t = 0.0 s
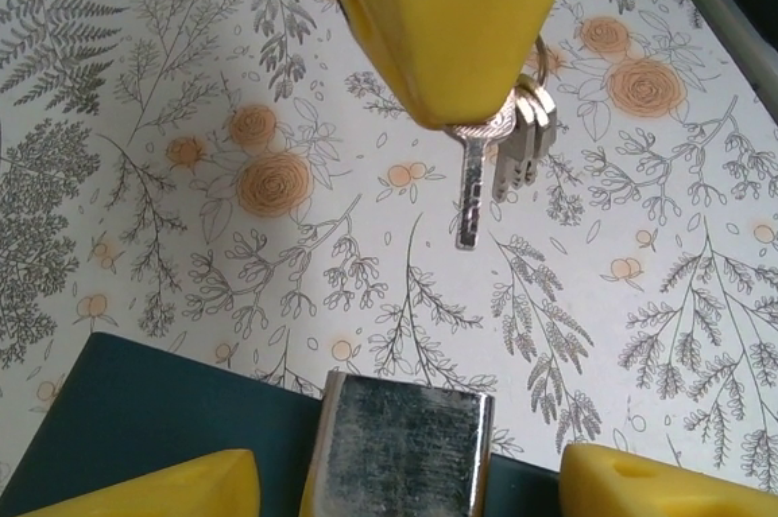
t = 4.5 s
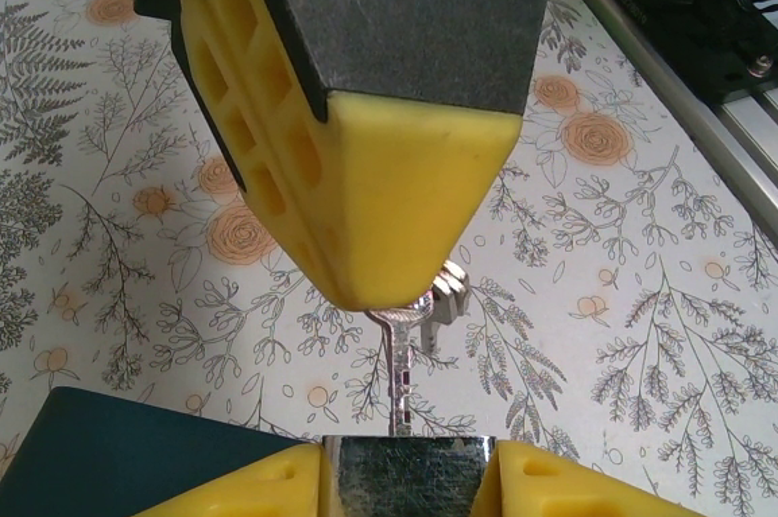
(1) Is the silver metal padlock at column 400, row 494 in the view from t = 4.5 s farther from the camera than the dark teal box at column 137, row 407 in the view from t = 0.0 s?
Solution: no
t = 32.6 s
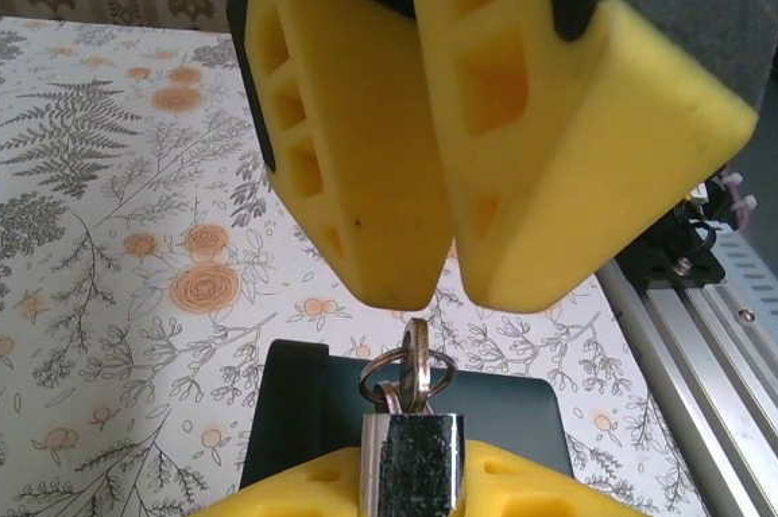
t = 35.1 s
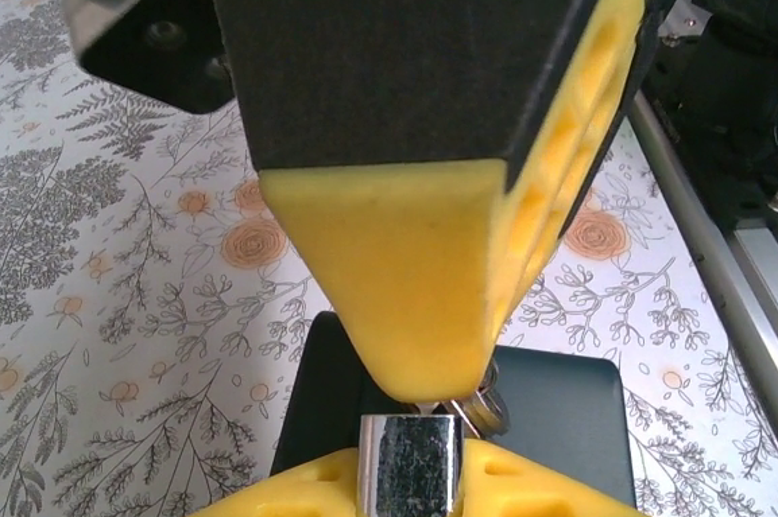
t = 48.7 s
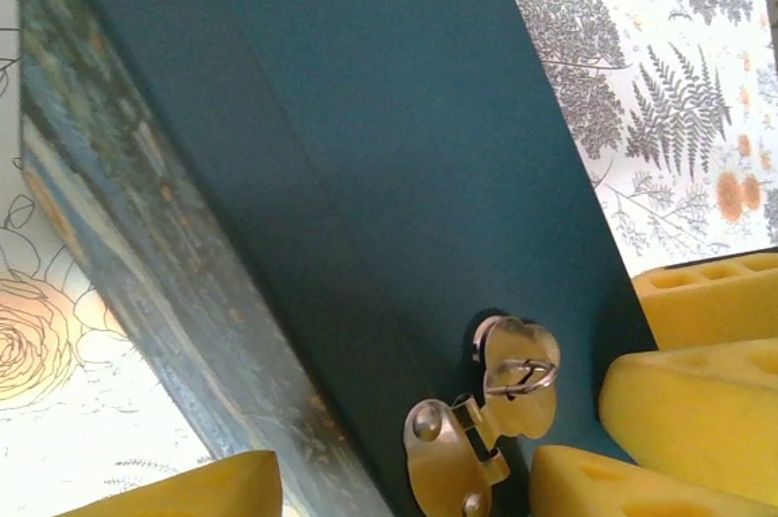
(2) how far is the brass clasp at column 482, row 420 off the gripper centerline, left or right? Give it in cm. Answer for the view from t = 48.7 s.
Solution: right by 1.2 cm
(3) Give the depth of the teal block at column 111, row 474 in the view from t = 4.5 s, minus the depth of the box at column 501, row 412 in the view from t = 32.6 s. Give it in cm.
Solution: -3.4 cm
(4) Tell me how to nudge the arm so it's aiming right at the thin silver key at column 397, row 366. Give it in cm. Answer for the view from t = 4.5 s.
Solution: left by 0.2 cm, up by 1.5 cm
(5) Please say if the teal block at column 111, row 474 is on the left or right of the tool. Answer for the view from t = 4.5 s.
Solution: left
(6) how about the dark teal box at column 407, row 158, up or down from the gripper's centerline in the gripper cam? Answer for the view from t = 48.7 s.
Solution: up
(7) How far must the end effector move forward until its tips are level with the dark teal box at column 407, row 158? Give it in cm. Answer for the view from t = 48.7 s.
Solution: 1.3 cm
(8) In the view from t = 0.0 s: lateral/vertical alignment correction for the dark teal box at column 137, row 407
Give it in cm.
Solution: left by 5.5 cm, up by 0.2 cm
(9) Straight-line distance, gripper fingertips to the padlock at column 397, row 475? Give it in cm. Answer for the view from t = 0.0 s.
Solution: 1.0 cm
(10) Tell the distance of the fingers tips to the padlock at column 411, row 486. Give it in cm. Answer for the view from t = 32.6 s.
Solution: 2.2 cm
